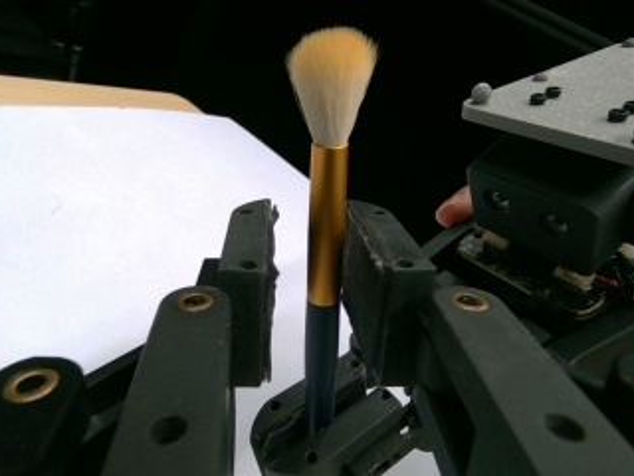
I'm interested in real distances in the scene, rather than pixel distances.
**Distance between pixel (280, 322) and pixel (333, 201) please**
23.1 cm.

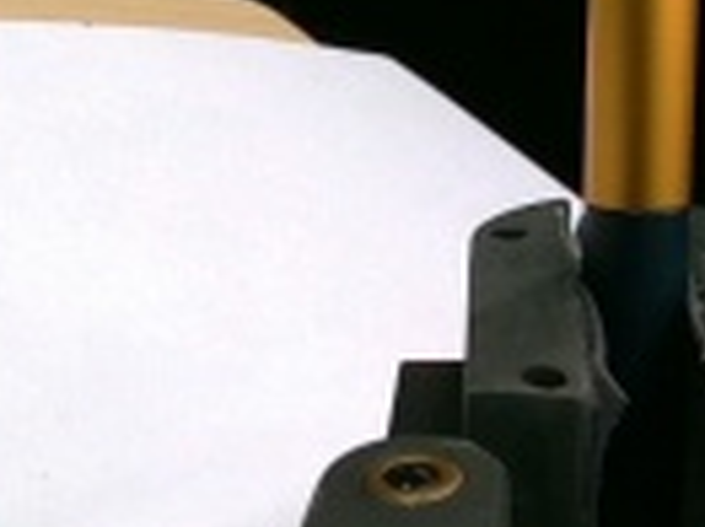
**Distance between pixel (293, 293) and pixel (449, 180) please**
15.5 cm.

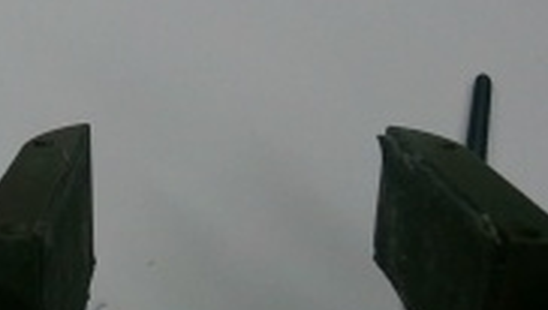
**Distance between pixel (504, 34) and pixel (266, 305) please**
12.2 cm.

